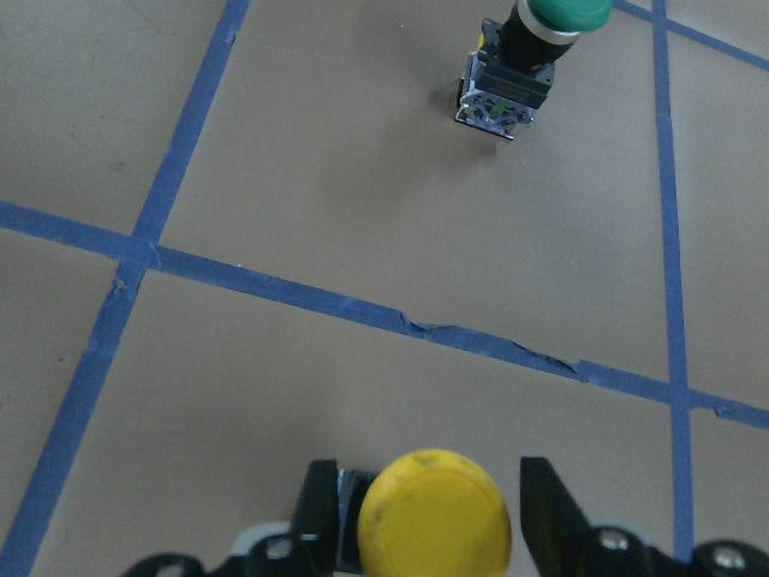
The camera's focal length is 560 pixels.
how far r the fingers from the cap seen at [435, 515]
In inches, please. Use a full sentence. Measured at the fingertips, my distance to the cap seen at [435, 515] is 0.9 inches.
